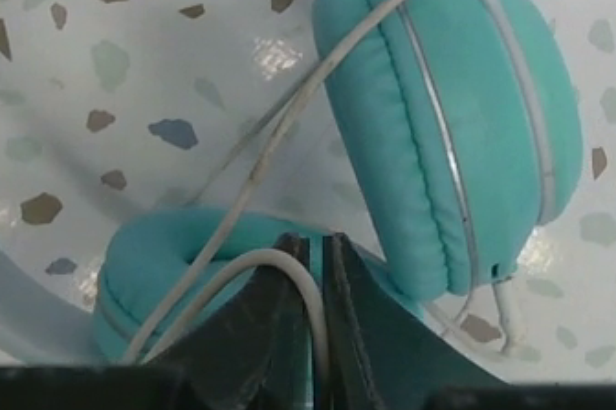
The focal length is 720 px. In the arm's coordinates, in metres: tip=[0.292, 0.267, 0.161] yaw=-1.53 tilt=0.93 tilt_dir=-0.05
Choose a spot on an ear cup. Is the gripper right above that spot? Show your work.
Ear cup: pixel (426, 97)
Going straight down, the gripper lands at: (277, 220)
Error right in the picture ≈ 0.028 m
Error up in the picture ≈ 0.033 m
Picture right, in the arm's axes = (cos(yaw), sin(yaw)) = (cos(-1.53), sin(-1.53)) = (0.041, -0.999)
Picture up, in the arm's axes = (-sin(yaw), cos(yaw)) = (0.999, 0.041)
Move = error right * picture right + error up * picture up = 0.028 * (0.041, -0.999) + 0.033 * (0.999, 0.041) = (0.034, -0.027) m
New position = tip + move = (0.292, 0.267) + (0.034, -0.027) = (0.326, 0.240) m
Length of the move = sqrt(0.034^2 + (-0.027)^2) = 0.043 m
Lined up (within 0.02 m)? 0.043 >= 0.02, so no
